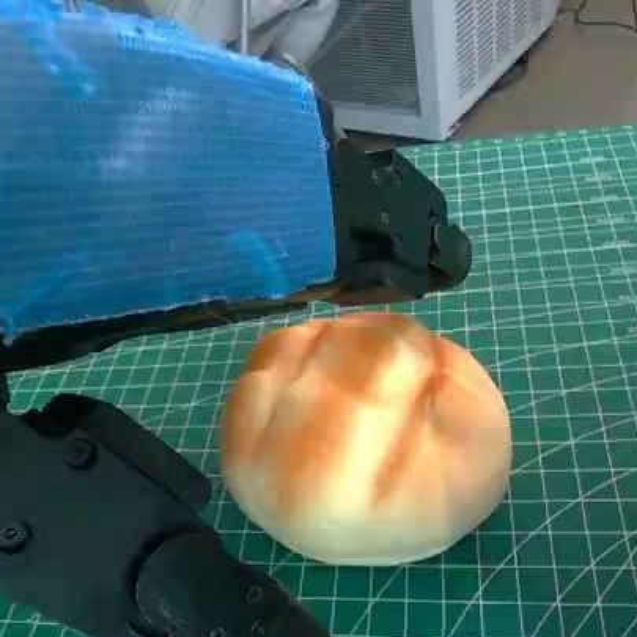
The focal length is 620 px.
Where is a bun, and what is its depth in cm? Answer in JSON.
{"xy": [364, 433], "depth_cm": 14.5}
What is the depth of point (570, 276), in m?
0.225
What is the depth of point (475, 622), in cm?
15.4
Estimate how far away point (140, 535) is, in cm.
8.5
